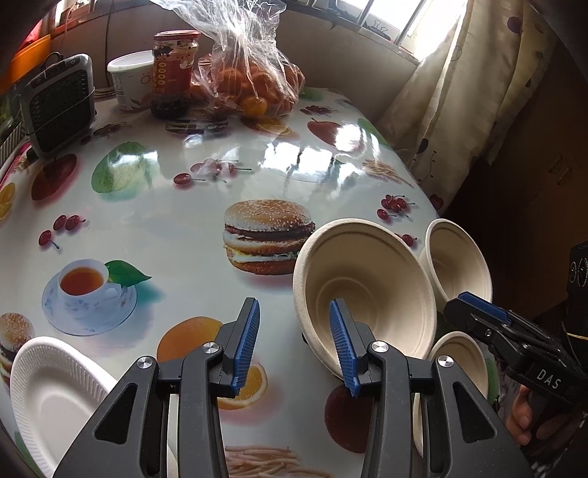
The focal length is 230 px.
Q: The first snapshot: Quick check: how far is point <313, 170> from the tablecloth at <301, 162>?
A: approx. 0.019 m
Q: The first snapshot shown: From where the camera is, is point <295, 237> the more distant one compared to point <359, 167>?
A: no
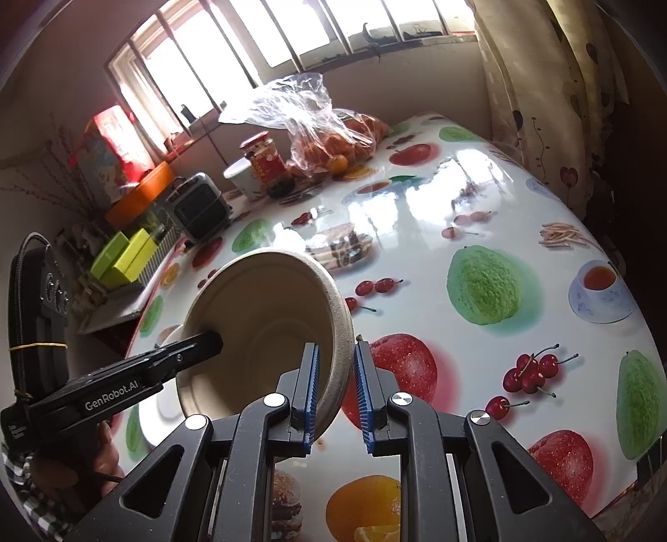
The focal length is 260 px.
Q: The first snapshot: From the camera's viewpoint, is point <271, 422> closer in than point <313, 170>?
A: yes
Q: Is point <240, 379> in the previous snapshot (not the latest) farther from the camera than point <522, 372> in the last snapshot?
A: no
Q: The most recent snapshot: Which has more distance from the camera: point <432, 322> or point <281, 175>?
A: point <281, 175>
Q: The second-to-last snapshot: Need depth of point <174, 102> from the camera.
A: approx. 0.241 m
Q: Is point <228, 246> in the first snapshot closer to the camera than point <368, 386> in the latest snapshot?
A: no
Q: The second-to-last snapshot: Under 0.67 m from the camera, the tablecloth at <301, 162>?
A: yes
